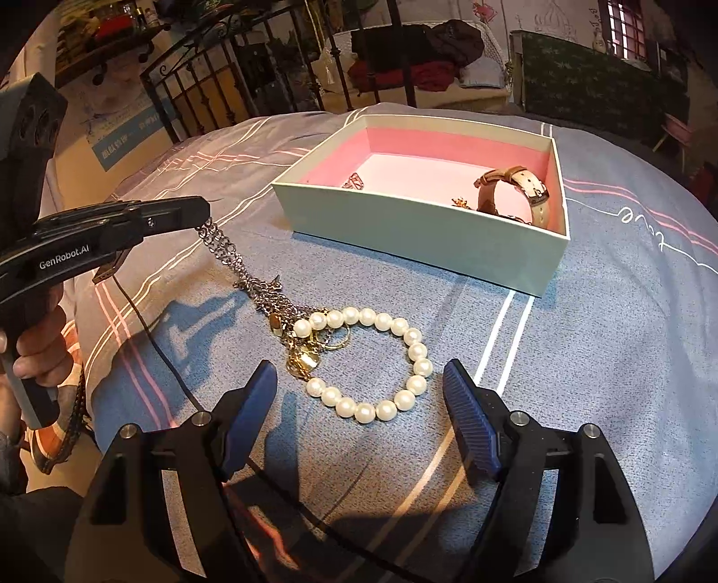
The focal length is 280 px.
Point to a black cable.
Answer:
[148,332]

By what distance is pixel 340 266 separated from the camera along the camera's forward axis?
0.191m

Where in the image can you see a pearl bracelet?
(368, 363)

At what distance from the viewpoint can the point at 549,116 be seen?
4.985ft

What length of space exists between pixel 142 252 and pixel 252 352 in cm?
30.1

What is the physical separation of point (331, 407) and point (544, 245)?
0.446 ft

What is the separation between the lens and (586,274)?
0.455 feet

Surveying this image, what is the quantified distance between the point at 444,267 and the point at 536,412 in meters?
0.104

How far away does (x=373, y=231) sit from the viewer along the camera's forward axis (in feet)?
0.589

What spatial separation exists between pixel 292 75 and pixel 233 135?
1963 mm

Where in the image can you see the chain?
(225, 251)

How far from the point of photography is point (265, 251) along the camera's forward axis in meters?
0.221

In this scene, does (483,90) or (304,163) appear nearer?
(304,163)

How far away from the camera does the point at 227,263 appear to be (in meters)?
0.164

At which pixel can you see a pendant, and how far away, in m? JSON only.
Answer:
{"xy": [303, 361], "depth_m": 0.143}

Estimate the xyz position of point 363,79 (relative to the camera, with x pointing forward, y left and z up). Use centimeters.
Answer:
(121.4, -2.9, 116.9)

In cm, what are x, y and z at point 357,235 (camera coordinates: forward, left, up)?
(19.1, 0.0, 3.8)

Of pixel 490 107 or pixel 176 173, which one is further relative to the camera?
pixel 490 107

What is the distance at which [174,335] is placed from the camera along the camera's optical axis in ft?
0.574

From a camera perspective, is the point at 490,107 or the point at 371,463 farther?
the point at 490,107

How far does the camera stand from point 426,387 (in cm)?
12.6
